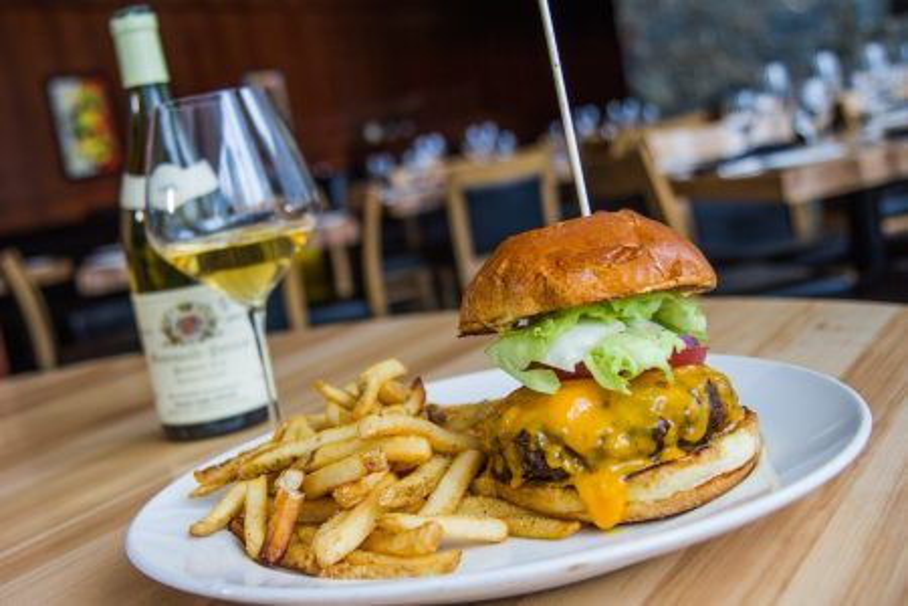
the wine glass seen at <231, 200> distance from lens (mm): 954
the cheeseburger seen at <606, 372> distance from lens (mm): 707
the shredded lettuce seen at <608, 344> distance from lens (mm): 714
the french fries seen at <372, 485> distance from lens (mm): 721
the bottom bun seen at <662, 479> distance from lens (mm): 689
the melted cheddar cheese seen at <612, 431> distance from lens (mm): 699
